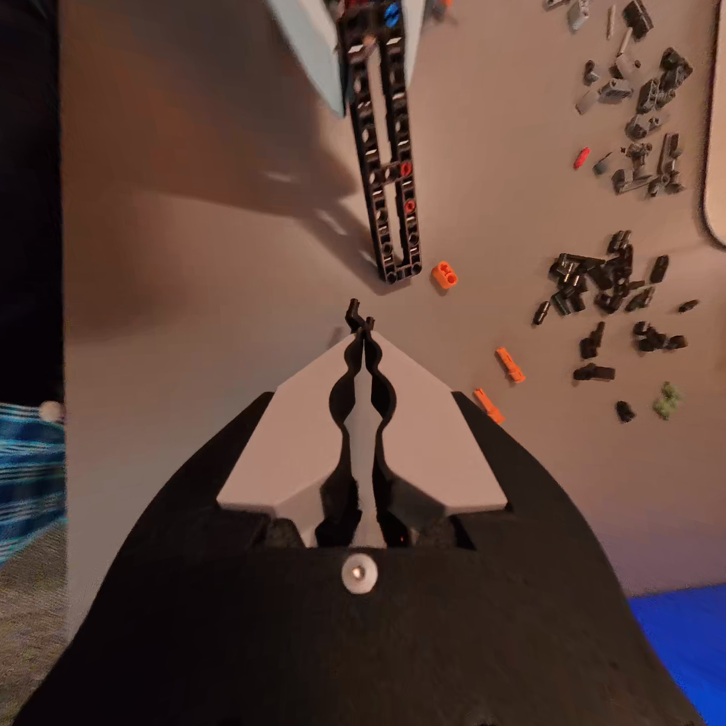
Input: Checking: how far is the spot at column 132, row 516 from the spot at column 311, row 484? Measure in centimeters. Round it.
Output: I get 13 centimeters.
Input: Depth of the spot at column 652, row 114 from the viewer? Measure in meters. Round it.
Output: 0.23 meters.
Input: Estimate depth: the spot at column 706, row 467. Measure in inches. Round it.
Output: I'd estimate 9 inches.
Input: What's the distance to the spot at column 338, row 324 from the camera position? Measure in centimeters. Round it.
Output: Roughly 17 centimeters.
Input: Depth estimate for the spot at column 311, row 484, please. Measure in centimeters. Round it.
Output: It's roughly 7 centimeters from the lens.
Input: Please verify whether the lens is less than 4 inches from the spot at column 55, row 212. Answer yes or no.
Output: no
